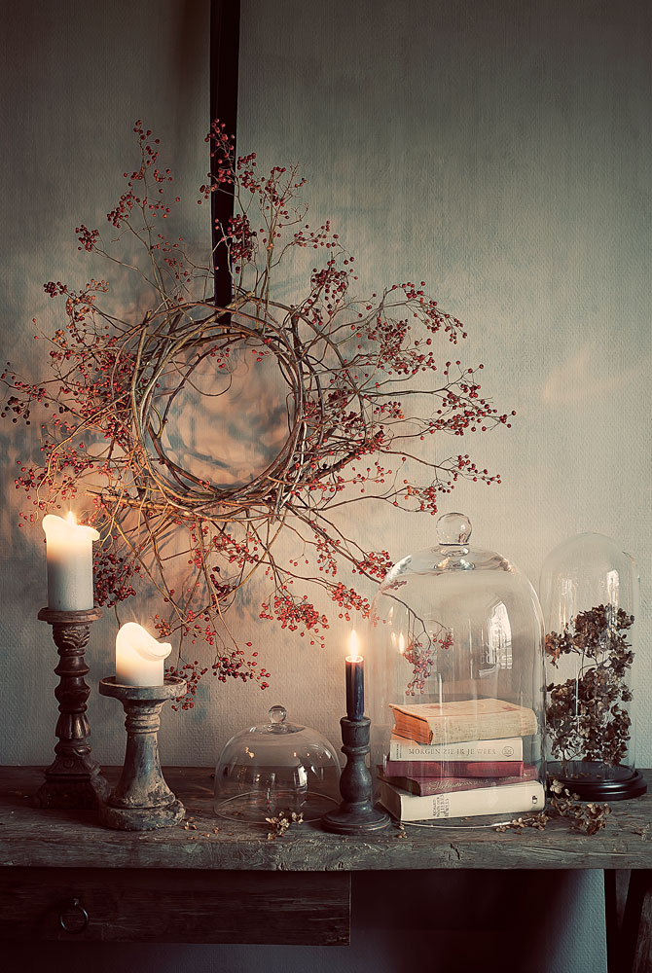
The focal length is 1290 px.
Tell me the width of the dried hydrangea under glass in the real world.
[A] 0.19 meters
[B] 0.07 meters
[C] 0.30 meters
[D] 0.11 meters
[D] 0.11 meters
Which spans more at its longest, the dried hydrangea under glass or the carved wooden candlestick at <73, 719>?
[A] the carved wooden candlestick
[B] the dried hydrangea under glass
[B] the dried hydrangea under glass
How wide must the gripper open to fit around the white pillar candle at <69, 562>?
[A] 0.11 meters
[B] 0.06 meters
[B] 0.06 meters
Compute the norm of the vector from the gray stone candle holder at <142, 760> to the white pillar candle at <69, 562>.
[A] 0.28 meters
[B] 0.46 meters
[A] 0.28 meters
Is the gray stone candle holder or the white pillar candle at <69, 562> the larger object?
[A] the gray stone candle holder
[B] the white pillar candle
[A] the gray stone candle holder
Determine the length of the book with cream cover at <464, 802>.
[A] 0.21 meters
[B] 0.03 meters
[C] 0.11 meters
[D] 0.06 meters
[A] 0.21 meters
